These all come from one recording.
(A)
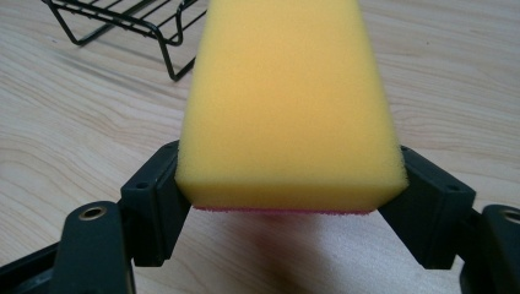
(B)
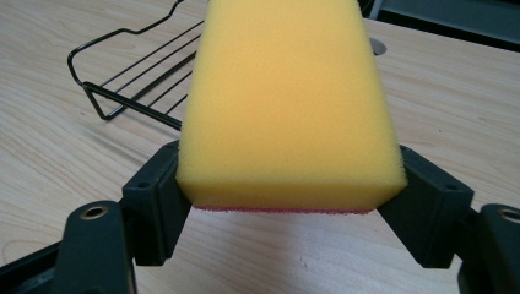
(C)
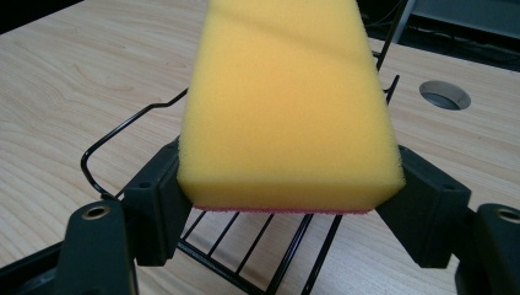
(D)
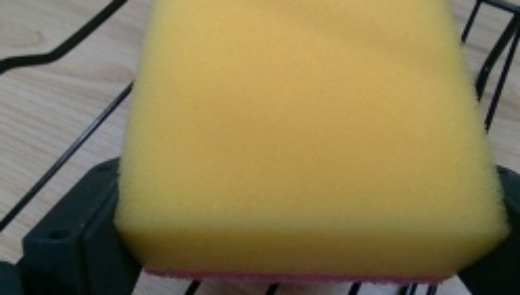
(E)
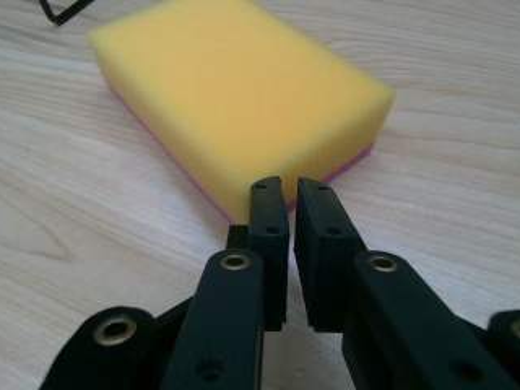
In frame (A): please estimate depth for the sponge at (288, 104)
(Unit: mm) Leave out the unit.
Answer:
83
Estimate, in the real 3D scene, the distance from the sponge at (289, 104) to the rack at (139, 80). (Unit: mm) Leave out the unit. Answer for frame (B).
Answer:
251
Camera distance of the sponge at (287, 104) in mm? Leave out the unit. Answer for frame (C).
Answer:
85
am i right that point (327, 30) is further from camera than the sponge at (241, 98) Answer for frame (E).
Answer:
yes
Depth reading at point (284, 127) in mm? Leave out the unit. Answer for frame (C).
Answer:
81
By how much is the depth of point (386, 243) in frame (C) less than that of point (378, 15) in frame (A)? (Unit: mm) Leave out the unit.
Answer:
88
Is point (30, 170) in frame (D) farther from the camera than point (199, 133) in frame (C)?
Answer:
yes
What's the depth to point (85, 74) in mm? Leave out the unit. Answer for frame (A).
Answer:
212
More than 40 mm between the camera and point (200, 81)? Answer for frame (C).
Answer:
yes
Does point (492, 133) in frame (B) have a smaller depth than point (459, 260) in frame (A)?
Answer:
no
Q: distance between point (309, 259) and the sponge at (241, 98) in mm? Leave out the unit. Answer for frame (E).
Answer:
55
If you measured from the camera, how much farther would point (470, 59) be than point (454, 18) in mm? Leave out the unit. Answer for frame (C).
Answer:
242
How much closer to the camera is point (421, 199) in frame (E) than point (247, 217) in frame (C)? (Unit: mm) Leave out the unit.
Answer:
56
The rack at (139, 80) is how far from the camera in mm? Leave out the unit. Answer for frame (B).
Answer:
285
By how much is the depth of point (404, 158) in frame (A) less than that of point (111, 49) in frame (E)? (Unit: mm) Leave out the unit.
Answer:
49
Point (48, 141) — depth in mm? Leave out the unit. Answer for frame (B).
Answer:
226
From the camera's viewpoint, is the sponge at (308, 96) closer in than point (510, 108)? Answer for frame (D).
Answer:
yes
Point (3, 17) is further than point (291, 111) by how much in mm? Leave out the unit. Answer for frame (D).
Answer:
133
